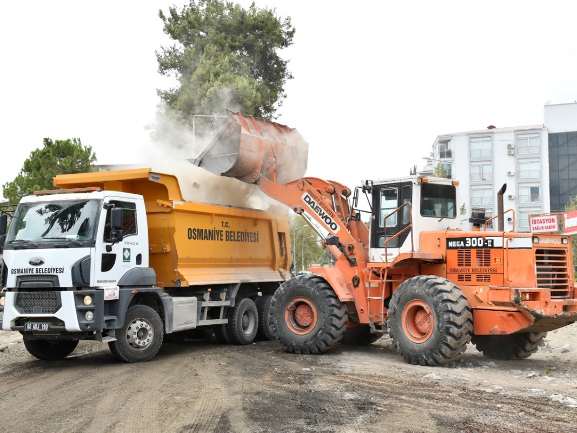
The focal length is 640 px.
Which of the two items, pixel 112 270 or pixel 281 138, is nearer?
pixel 112 270

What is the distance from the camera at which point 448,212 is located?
11.7 m

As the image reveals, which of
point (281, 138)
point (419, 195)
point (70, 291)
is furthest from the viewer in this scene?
point (281, 138)

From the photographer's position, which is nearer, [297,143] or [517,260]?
[517,260]

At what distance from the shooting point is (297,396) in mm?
7782

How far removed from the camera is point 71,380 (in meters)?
9.04

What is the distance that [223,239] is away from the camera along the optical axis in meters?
13.0

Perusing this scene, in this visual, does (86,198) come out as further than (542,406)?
Yes

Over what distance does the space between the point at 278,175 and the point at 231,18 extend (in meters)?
13.5

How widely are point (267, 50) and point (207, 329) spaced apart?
598 inches

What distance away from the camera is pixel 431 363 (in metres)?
10.1

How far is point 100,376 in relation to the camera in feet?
30.4

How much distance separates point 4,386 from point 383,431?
5474mm

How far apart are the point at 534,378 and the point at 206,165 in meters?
7.24

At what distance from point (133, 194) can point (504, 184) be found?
20.8 feet

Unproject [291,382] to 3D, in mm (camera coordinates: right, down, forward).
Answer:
(44, 2274, 8774)

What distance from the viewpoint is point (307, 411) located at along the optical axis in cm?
699

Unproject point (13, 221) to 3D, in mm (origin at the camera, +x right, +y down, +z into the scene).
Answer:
(-4507, 75, 10440)

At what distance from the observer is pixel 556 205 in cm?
6408

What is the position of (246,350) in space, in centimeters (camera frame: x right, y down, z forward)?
(-82, 261, 1248)

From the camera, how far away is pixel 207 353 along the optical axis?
11.9 metres

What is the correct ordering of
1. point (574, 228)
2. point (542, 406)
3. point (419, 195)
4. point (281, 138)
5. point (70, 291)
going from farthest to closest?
point (574, 228)
point (281, 138)
point (419, 195)
point (70, 291)
point (542, 406)

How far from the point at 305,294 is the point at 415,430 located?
19.2 ft
